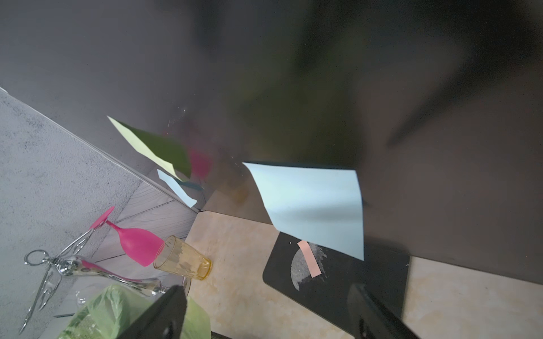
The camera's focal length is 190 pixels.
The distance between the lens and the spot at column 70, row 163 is 54.8 centimetres.
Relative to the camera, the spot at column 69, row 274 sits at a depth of 42.3 centimetres.
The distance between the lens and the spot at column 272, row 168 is 13.1 centimetres.
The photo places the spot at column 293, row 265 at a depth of 36.9 centimetres.
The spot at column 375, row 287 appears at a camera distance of 27.5 centimetres.
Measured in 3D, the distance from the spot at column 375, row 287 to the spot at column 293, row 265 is 14.3 centimetres.
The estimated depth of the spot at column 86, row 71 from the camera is 12.5 centimetres.
